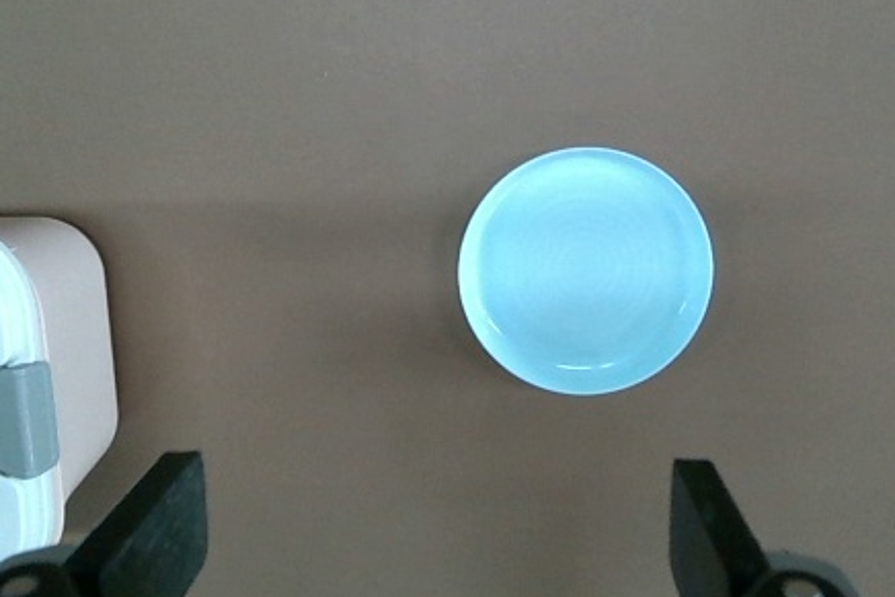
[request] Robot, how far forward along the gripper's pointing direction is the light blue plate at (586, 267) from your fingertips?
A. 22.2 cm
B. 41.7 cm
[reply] B.
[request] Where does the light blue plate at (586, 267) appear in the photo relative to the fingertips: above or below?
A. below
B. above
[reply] B.
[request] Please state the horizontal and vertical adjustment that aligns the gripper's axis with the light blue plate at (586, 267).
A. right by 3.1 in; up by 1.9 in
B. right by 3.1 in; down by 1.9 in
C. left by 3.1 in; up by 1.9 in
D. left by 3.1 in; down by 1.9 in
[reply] B.
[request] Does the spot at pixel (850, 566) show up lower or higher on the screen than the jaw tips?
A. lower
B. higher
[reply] A.
